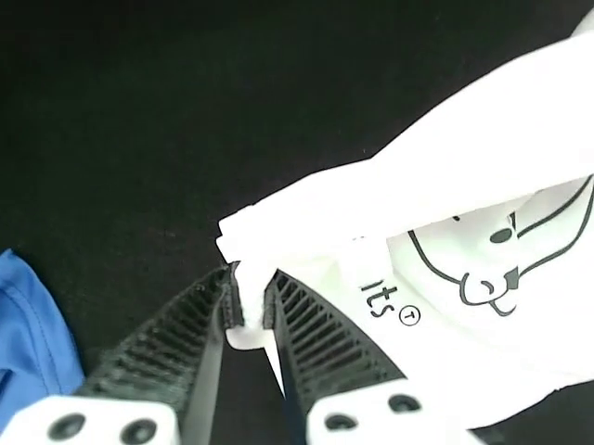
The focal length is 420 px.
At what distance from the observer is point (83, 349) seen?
0.226 metres

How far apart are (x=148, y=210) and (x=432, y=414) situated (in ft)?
0.567

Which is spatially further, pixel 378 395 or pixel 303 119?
pixel 303 119

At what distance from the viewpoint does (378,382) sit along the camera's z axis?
83 millimetres

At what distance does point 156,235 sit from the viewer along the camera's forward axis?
0.701 feet

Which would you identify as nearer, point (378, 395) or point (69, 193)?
point (378, 395)

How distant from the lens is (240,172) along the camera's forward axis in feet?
0.678

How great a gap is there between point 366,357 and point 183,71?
164 millimetres

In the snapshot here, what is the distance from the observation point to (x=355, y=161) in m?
0.203

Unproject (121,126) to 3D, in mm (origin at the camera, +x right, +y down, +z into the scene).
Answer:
(-81, -44, 208)

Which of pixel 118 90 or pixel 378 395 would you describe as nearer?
pixel 378 395

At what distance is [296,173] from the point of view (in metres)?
0.205

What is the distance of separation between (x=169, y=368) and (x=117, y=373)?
1.0 cm

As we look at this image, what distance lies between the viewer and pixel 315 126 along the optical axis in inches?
7.94

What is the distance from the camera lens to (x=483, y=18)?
0.189 metres

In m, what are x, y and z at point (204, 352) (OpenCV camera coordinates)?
(-0.018, 0.030, 0.094)

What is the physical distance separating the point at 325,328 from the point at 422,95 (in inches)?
5.39
